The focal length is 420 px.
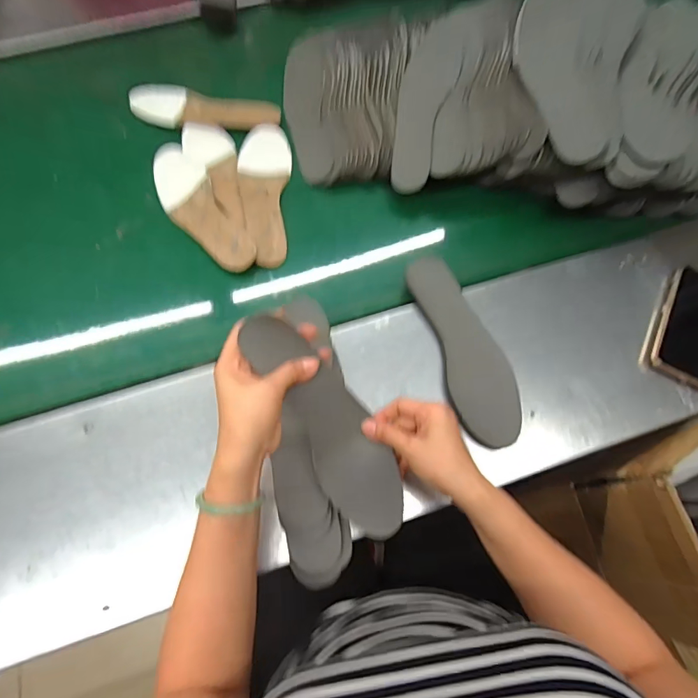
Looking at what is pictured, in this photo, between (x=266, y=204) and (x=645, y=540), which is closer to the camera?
(x=645, y=540)

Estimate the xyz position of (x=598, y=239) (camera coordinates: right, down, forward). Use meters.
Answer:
(0.369, -0.160, 0.637)

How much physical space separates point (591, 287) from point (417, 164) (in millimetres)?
298

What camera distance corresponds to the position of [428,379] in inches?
20.41

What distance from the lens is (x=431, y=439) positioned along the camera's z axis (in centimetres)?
39.5

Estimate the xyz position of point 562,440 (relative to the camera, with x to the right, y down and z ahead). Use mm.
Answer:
(255, 110, 506)

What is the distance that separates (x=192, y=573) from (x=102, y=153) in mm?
646

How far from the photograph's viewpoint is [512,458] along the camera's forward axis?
49.1 cm

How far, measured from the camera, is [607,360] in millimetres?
553

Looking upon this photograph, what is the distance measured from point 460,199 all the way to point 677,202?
1.016 feet

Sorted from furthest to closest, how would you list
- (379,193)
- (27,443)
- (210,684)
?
(379,193) → (27,443) → (210,684)

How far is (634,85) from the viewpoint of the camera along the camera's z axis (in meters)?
0.57

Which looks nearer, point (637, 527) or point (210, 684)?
point (210, 684)

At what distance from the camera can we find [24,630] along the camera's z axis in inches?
16.31

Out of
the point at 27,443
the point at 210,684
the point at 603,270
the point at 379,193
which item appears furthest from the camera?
the point at 379,193

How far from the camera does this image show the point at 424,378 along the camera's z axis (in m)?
0.52

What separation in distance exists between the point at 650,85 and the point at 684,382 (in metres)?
0.40

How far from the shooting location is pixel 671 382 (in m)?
0.53

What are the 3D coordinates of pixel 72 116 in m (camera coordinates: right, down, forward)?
(-0.454, -0.380, 0.696)

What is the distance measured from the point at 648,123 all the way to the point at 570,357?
1.039ft

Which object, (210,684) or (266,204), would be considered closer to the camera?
(210,684)

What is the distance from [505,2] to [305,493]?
71.9 centimetres

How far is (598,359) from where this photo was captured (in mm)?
554
